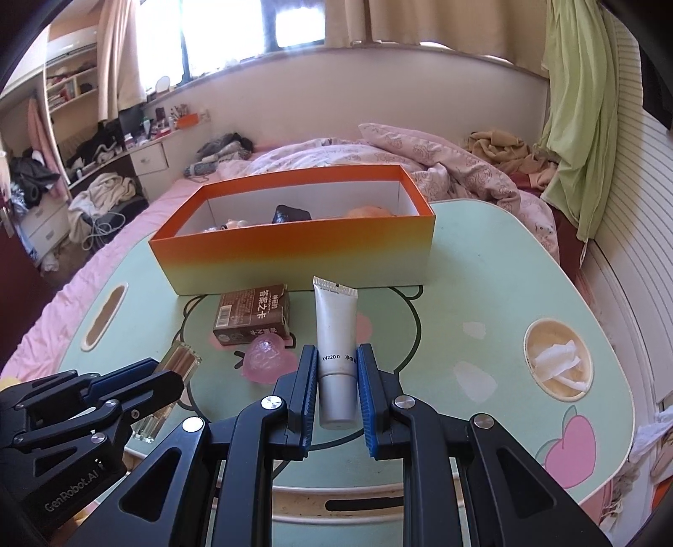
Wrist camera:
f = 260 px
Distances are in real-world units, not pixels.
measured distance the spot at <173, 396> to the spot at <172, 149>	1.513 m.
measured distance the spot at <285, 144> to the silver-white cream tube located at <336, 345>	1.454 m.
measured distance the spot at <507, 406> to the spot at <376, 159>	0.472 m.
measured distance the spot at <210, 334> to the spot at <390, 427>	0.171 m.
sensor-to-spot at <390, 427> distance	0.071 m.
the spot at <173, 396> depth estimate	0.114 m.
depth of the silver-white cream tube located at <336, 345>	0.117 m.
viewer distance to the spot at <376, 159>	0.466 m.
